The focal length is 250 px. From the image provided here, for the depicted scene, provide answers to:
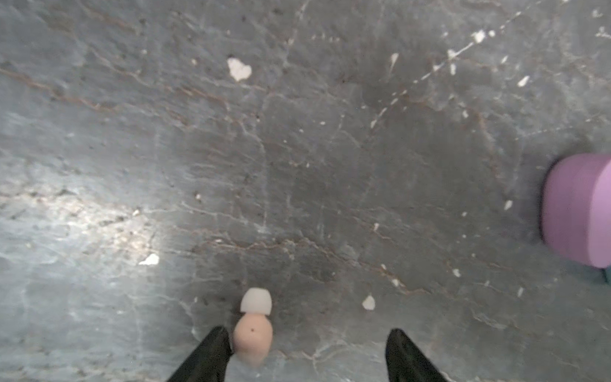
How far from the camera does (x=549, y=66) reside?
13.4 centimetres

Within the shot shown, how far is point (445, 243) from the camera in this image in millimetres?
131

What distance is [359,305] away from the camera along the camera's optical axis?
0.12 m

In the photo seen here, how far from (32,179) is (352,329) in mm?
135

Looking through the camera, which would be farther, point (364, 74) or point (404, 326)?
point (404, 326)

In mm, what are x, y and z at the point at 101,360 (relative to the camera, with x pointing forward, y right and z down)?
(91, -75, 59)

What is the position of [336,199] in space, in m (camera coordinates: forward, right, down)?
(0.109, 0.014, 0.004)

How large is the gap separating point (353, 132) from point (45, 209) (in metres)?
0.11

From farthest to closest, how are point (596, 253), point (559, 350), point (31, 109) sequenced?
point (559, 350)
point (596, 253)
point (31, 109)

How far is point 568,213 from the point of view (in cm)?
13.3

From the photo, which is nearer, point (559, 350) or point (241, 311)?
point (241, 311)

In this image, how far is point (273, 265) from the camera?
105 millimetres

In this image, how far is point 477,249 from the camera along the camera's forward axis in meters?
0.14

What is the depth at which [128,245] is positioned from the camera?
0.09 meters

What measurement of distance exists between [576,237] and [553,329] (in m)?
0.09

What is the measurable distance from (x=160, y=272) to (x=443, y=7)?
0.512 feet

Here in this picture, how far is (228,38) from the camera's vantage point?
0.09 meters

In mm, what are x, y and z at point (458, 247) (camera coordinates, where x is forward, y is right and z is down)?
(134, 85, 29)

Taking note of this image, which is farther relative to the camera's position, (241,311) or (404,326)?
(404,326)

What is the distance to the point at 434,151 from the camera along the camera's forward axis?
0.394 ft

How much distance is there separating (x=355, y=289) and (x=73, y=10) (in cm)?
13.9

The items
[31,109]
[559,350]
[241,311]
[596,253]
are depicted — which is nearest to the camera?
[31,109]

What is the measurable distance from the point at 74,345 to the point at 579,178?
0.782 ft
